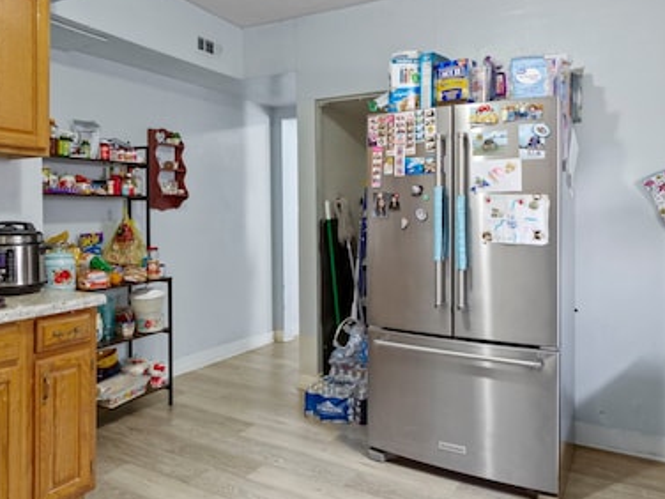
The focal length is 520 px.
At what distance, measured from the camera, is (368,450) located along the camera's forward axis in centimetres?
295

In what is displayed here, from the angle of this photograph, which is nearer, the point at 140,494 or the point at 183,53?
the point at 140,494

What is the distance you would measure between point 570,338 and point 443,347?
743mm

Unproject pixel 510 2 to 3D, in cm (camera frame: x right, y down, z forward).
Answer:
(109, -151, 313)

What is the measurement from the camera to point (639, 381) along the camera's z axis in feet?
9.72

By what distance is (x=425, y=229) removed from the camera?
262cm

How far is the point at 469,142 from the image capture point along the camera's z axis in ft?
8.15

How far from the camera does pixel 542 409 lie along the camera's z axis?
244 cm

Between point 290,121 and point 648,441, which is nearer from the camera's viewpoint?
point 648,441

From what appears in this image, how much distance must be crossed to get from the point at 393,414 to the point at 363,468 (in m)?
0.31

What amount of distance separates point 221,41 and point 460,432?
10.4 feet

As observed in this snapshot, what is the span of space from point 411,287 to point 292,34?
2325 mm

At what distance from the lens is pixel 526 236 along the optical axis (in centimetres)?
241

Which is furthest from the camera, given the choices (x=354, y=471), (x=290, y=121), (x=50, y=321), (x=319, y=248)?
(x=290, y=121)

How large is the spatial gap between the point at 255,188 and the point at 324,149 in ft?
4.27

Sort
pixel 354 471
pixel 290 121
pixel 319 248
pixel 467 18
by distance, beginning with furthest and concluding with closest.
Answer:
pixel 290 121 → pixel 319 248 → pixel 467 18 → pixel 354 471

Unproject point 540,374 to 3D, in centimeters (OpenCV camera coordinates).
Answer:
(93, 55, 243)

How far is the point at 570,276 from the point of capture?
272 cm

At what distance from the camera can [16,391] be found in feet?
6.65

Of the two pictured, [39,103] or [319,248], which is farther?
[319,248]

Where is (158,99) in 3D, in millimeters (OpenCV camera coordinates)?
(-1344, -1157, 3913)

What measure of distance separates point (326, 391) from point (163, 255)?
1.64 metres

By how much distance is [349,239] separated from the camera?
414 cm
